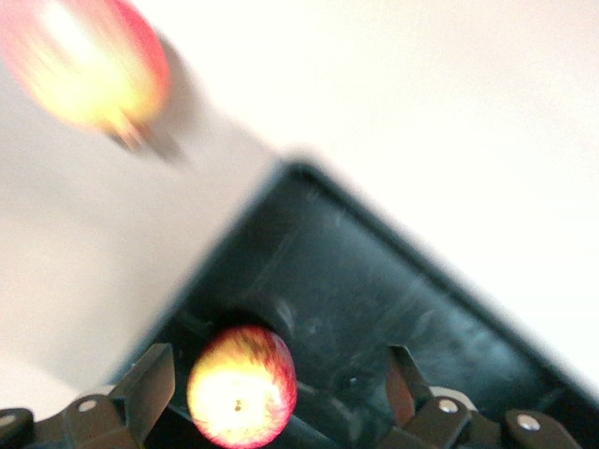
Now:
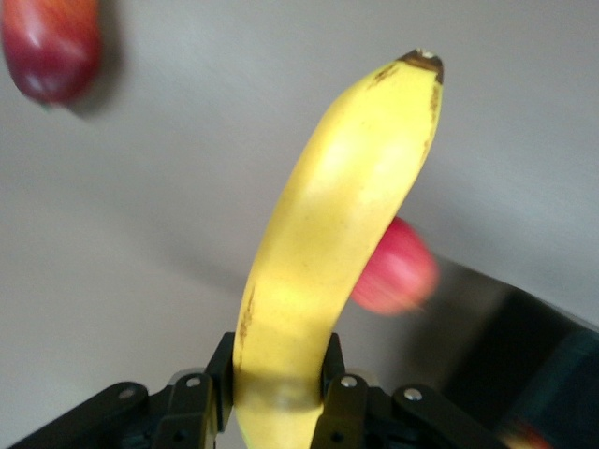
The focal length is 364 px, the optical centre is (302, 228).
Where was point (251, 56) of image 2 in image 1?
out of view
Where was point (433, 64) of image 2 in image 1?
moved
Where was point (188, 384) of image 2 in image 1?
on the gripper
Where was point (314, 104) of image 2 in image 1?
out of view
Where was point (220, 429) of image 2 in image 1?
on the gripper
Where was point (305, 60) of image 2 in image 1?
out of view
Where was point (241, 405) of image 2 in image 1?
moved
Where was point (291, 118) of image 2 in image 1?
out of view
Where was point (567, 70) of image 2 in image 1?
out of view
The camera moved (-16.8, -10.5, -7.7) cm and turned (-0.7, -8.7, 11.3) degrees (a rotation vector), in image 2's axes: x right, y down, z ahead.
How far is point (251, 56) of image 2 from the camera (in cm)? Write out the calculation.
Same point in image 1: out of view, so can't triangulate
Depth by eye ≈ 30.3 cm
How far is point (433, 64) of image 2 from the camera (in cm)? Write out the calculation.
Same point in image 1: it moved, so can't triangulate
Depth by eye ≈ 10.6 cm
